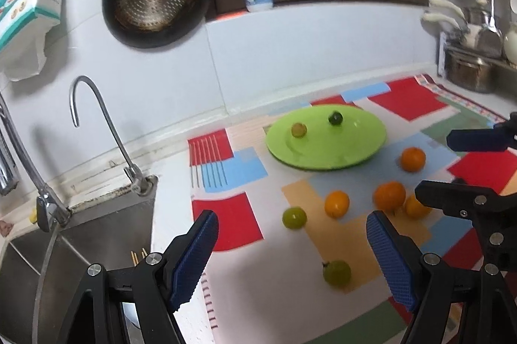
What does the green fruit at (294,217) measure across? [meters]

Approx. 0.030 m.

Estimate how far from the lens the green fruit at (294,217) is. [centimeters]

Approx. 26.3 cm.

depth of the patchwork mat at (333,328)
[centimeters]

Approx. 16.4 cm.

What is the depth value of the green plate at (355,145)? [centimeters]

Approx. 38.9 cm.

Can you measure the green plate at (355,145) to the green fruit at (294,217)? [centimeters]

Approx. 18.7 cm.

